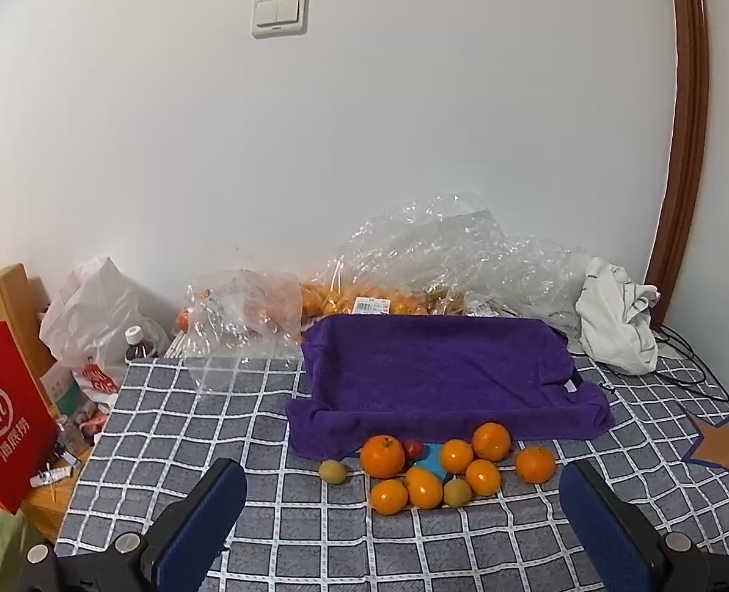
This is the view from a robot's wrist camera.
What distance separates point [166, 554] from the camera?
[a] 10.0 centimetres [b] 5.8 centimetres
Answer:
[b]
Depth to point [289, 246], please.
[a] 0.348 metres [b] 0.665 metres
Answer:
[b]
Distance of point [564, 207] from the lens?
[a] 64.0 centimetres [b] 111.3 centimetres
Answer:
[a]
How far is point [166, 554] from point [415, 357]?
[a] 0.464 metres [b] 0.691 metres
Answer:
[a]
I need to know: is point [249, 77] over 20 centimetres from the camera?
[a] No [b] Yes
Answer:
[b]
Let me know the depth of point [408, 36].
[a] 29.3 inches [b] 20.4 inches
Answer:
[b]
